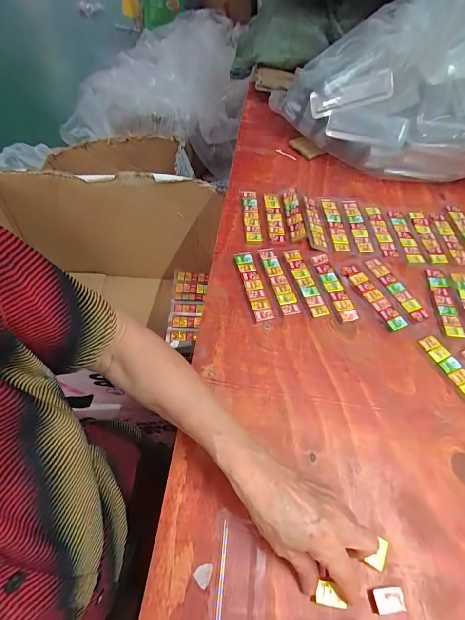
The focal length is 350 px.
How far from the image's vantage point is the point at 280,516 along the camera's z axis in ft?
0.936

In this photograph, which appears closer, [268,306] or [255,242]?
[268,306]

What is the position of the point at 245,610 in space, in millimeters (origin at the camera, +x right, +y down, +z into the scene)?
(11, 258, 298)

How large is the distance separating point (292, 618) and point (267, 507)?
0.104 meters

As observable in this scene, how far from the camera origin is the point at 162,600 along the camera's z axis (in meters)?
0.298

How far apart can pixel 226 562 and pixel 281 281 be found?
336 mm

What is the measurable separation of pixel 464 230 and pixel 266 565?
0.588 m

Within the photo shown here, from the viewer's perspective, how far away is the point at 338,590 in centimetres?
30.4

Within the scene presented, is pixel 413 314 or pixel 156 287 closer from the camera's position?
pixel 413 314

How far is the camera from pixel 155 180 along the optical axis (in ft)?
2.440

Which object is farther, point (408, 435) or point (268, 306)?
point (268, 306)

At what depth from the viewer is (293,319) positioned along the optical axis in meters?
0.471

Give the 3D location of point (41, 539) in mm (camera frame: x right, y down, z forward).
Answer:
(-136, 163, 246)

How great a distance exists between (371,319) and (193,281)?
505mm

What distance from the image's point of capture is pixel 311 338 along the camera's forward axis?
459 mm

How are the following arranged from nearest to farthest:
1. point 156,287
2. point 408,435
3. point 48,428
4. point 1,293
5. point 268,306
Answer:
1. point 1,293
2. point 48,428
3. point 408,435
4. point 268,306
5. point 156,287

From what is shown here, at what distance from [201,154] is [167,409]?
4.487 ft

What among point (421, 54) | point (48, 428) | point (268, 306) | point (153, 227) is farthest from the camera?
point (153, 227)

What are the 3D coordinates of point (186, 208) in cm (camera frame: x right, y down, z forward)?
(-10.4, -23.2, 78.3)

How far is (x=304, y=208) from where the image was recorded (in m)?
0.585

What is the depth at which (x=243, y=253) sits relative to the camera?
1.730 ft

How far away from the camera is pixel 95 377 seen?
61.7 cm

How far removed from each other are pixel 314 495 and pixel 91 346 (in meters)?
0.235
